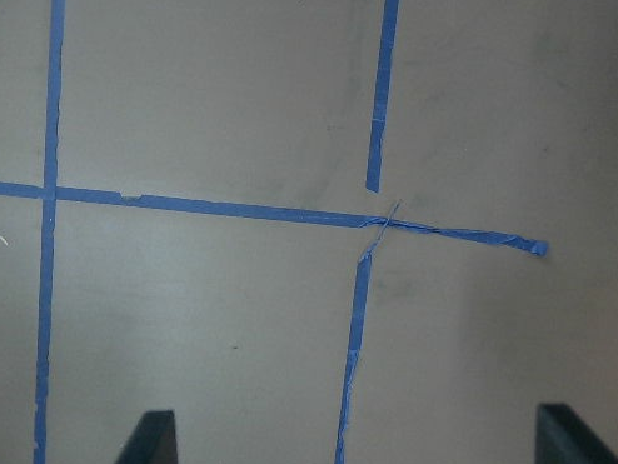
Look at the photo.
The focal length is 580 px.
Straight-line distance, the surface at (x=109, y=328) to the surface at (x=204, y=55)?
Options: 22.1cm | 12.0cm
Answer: 22.1cm
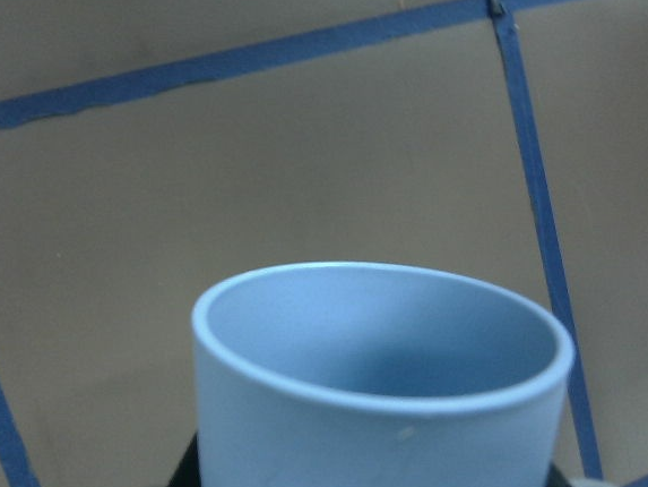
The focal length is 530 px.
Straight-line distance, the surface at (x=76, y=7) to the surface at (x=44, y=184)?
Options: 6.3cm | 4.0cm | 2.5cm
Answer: 6.3cm
